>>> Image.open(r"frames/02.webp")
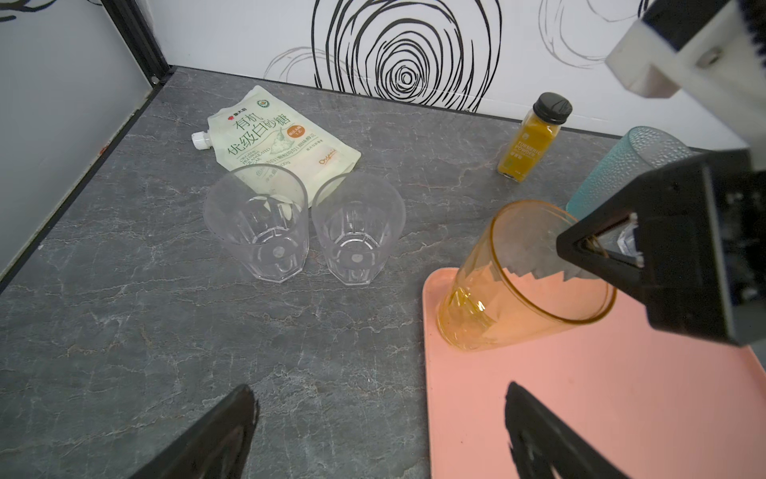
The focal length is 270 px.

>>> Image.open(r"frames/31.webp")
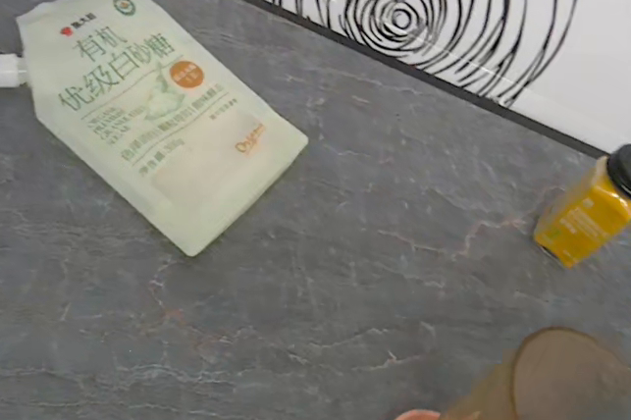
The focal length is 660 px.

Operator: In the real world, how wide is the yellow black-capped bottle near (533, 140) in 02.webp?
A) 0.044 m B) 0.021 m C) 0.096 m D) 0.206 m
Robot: A) 0.044 m
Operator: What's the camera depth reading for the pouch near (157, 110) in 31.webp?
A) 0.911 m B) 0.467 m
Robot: B) 0.467 m
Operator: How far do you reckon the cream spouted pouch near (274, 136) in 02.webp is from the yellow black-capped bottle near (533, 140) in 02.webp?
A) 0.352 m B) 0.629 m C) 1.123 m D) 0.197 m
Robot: A) 0.352 m
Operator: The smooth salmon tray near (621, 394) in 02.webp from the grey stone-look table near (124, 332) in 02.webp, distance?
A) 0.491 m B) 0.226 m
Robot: A) 0.491 m
